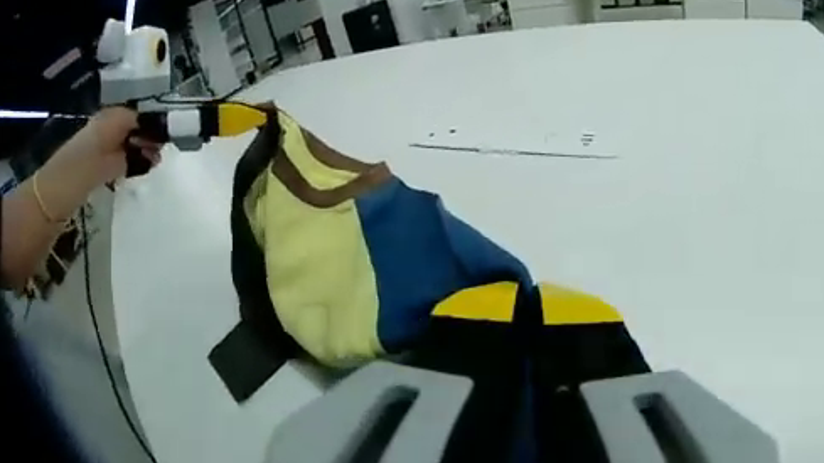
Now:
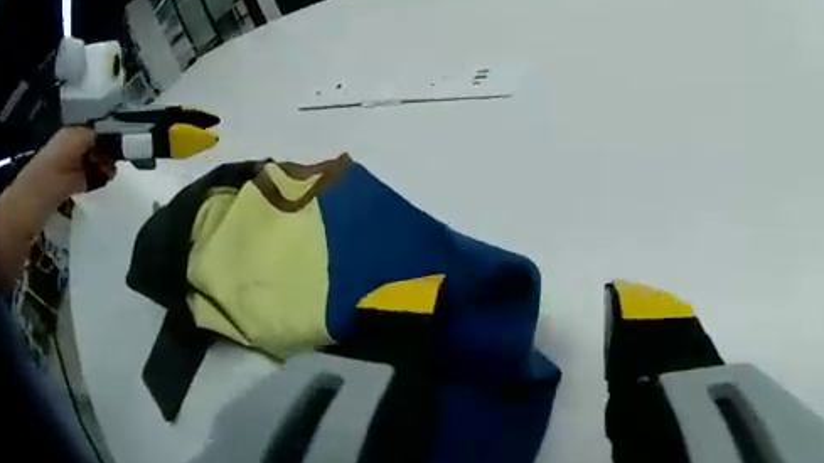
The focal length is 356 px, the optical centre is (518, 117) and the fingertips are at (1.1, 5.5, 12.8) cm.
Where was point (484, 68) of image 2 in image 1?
[586, 131]
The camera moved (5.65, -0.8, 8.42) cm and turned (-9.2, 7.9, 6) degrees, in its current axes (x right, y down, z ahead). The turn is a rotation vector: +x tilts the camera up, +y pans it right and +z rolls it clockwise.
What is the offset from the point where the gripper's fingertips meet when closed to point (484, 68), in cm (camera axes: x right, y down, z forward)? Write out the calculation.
In image 1: (586, 131)
Lens distortion: small
Without the rotation = (586, 131) rotated by (9.2, -7.9, -6) degrees = (535, 69)
Disparity in x = 535 - 484 = 51 px
Pixels from centre = 535 - 518 = 17 px
Depth = (focal length * move right - pixels from centre * move ahead) / disparity = (356 * 5.65 - 17 * 8.42) / 51 = (2011.4 - 143.14) / 51 = 1868.26 / 51 = 36.6 cm
Right of the camera ≈ -3.6 cm
Down from the camera ≈ -5.2 cm
Offset = (right, down, depth) - fingertips = (-3.6, -5.2, 36.6) - (1.1, 5.5, 12.8) = (-4.7, -10.7, 23.8) cm
Would closing now pinch that exact spot? no
